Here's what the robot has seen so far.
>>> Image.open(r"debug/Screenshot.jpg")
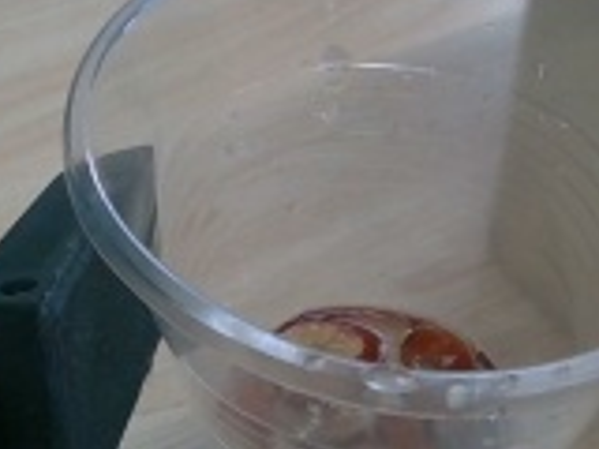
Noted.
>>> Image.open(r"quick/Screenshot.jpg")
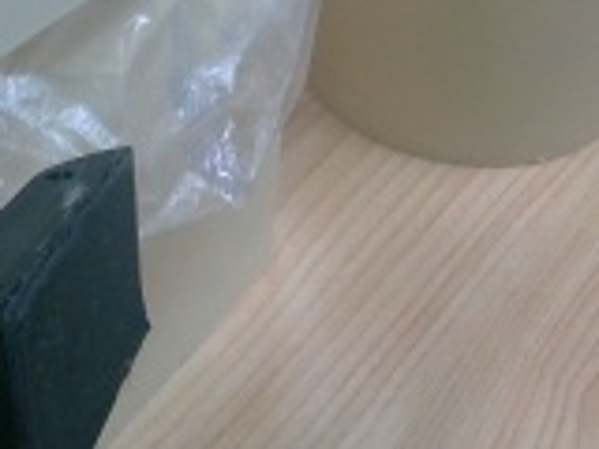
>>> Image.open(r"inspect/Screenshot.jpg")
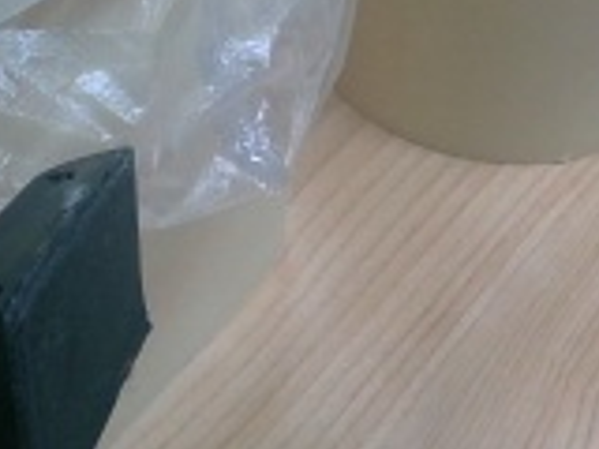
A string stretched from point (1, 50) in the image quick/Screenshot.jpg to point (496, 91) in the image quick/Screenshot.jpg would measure 17 centimeters.
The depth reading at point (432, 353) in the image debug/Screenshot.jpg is 14 centimeters.
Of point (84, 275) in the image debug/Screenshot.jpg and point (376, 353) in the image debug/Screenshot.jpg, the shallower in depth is point (84, 275) in the image debug/Screenshot.jpg.
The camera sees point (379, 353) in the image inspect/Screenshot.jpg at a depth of 22 centimeters.
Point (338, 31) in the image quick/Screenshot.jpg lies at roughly 25 centimeters from the camera.
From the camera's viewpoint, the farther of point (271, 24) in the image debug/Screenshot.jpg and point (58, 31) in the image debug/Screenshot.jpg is point (58, 31) in the image debug/Screenshot.jpg.
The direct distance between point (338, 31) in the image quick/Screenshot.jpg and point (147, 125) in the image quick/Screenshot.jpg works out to 14 centimeters.
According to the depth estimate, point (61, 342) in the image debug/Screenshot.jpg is 7 centimeters from the camera.
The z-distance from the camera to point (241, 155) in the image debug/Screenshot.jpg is 12 centimeters.
